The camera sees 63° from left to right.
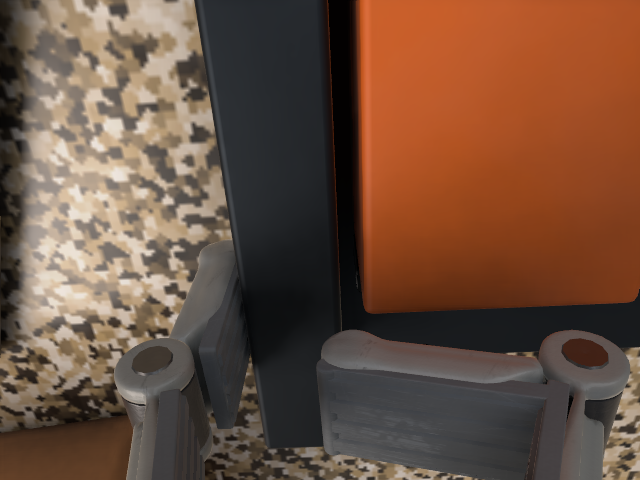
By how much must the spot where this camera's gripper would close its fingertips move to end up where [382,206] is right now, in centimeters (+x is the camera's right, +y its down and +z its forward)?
(1.1, -2.2, -3.4)

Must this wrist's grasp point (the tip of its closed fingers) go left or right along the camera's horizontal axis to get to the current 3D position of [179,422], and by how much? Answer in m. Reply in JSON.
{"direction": "left", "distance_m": 0.026}

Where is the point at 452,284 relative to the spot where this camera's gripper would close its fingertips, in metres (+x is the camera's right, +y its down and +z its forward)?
(0.027, -0.006, -0.024)

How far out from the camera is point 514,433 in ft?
0.303

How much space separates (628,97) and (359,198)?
52 millimetres

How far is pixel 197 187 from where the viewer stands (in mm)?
180

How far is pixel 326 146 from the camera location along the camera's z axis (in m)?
0.101

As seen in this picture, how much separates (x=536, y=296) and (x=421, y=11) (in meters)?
0.064

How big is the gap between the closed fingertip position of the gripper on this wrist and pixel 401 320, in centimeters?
5.3

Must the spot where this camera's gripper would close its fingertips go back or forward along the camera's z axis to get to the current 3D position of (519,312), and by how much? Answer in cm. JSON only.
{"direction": "forward", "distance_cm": 4.2}

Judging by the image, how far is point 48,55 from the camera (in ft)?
0.517

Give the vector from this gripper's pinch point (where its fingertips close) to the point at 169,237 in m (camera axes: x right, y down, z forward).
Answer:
(-0.056, -0.017, 0.054)

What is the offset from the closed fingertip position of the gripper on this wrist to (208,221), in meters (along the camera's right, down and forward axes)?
(-0.041, -0.022, 0.051)

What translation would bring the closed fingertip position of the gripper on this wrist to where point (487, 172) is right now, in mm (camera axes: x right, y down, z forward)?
(30, -28, -37)

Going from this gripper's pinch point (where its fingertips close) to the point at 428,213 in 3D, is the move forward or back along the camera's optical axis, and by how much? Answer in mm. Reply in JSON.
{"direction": "back", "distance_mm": 33}

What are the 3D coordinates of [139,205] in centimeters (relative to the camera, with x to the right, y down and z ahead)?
(-6.3, -1.2, 18.3)

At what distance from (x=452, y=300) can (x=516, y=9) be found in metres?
0.058

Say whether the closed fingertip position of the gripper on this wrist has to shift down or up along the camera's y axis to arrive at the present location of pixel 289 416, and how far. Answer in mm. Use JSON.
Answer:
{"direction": "down", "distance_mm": 31}

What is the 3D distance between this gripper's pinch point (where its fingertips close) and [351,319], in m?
0.046

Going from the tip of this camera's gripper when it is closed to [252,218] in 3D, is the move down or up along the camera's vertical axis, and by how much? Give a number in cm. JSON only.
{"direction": "up", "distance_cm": 2.0}
